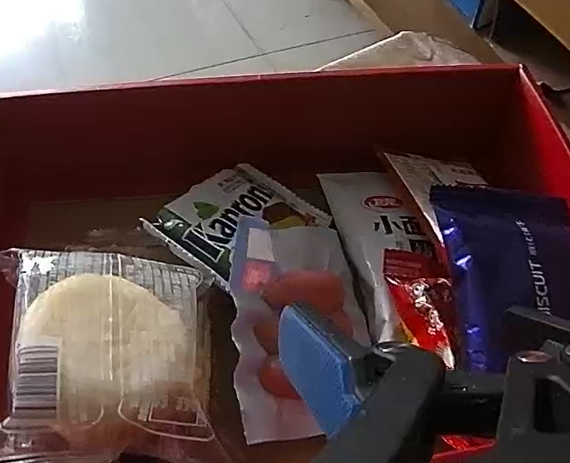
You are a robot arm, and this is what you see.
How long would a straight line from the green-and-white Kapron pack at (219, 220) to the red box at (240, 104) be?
~56 mm
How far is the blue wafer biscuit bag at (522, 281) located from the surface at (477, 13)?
~538 mm
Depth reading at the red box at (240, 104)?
~288 mm
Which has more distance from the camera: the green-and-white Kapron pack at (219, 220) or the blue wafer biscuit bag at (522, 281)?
the green-and-white Kapron pack
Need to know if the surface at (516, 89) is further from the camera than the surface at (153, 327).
yes
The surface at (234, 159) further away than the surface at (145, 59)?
no
